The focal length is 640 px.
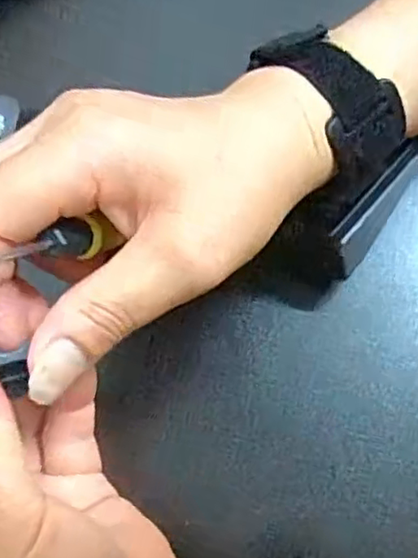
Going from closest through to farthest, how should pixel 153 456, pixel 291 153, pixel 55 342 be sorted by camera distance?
pixel 55 342 < pixel 291 153 < pixel 153 456

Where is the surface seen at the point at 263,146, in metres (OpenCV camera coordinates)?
(0.019, -0.046, 0.227)

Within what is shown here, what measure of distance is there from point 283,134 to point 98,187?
2.84 inches

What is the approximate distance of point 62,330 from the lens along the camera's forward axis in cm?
20.2

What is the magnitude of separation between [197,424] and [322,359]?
0.080m

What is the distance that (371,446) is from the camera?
0.345 meters

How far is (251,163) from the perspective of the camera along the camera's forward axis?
0.733 ft

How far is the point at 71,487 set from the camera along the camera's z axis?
0.242m

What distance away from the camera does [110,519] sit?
0.772ft

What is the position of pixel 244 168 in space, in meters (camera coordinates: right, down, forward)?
(0.012, -0.037, 0.221)

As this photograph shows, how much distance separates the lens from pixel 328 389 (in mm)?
353

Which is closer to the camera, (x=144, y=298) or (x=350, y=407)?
(x=144, y=298)

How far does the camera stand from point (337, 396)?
1.155ft

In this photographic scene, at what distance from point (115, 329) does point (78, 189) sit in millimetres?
45

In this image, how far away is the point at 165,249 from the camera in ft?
0.659

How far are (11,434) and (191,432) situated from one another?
0.148 meters

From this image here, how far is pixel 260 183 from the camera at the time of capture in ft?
0.731

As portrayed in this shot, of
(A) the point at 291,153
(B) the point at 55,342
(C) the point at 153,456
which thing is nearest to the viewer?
(B) the point at 55,342

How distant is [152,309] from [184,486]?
14.9 cm

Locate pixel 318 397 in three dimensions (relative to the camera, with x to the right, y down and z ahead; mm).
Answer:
(62, 67, 352)

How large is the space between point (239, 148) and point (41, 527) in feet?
0.452

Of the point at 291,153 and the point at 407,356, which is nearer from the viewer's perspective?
the point at 291,153

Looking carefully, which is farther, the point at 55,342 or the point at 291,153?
the point at 291,153
